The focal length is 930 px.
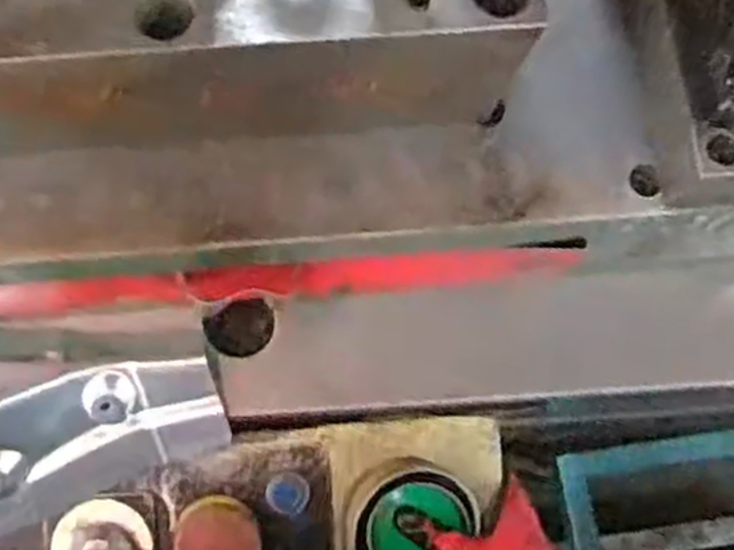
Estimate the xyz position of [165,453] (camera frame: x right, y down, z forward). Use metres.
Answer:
(-0.137, 0.122, 0.617)

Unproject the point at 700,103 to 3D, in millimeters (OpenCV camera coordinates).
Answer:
(173, -89, 517)

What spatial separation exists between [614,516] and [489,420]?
54.1cm

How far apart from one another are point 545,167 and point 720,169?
0.092 m

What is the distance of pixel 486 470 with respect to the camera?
2.166 feet

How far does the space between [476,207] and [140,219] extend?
191 millimetres

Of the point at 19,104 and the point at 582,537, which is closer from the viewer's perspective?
the point at 19,104

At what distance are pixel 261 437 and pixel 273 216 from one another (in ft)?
0.584

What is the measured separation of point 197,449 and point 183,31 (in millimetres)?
302

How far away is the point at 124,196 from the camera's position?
515mm

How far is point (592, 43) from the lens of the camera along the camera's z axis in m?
0.577

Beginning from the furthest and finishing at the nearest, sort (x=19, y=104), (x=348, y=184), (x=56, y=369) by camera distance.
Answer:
1. (x=56, y=369)
2. (x=348, y=184)
3. (x=19, y=104)

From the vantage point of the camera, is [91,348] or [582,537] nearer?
[91,348]

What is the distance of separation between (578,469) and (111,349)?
65.3 centimetres

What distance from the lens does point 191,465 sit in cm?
62.4

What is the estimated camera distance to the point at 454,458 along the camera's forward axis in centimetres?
65.2

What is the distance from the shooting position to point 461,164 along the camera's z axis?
54.6 centimetres

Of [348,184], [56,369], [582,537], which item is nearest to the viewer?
[348,184]

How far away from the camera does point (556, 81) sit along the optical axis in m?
0.577

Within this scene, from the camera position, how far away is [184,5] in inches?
17.02

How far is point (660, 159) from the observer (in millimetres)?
560

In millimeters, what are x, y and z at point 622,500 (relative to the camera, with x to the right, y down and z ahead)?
(300, 267, 1133)

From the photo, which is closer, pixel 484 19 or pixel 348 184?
pixel 484 19
